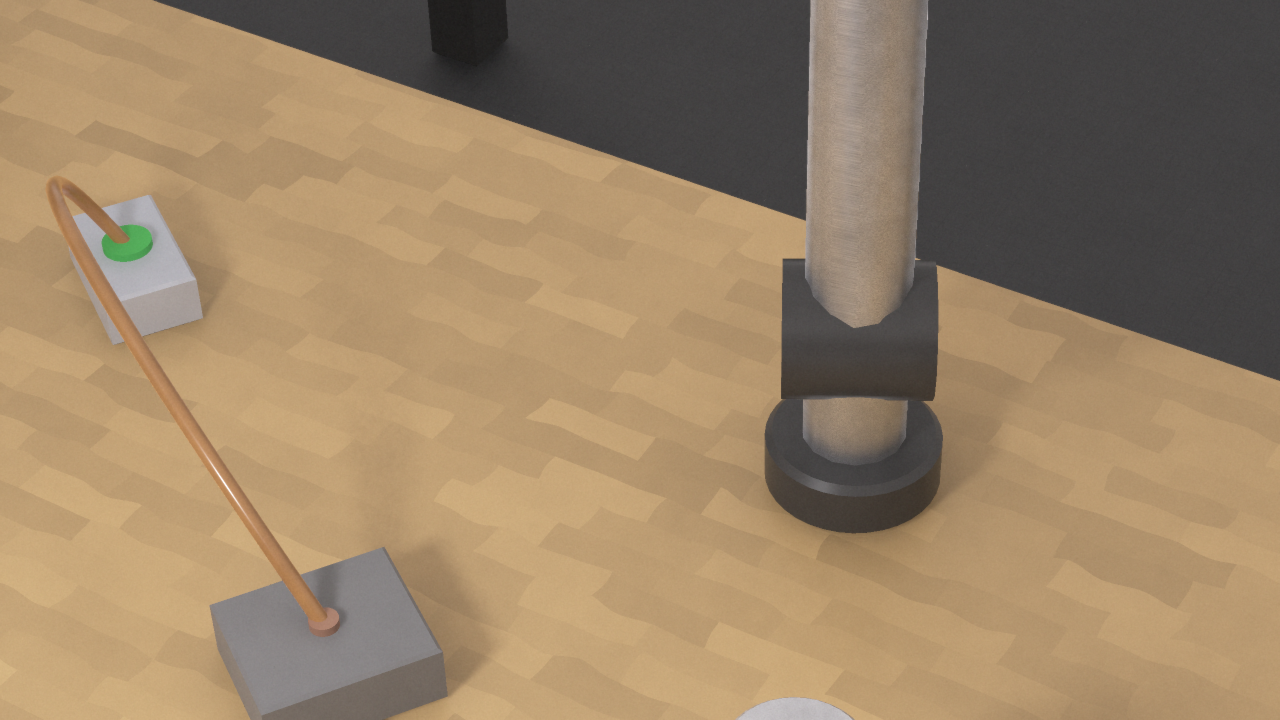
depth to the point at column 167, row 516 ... 4.7 feet
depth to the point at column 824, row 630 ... 4.4 feet
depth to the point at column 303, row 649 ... 4.2 feet
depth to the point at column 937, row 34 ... 10.2 feet
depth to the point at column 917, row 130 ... 4.2 feet
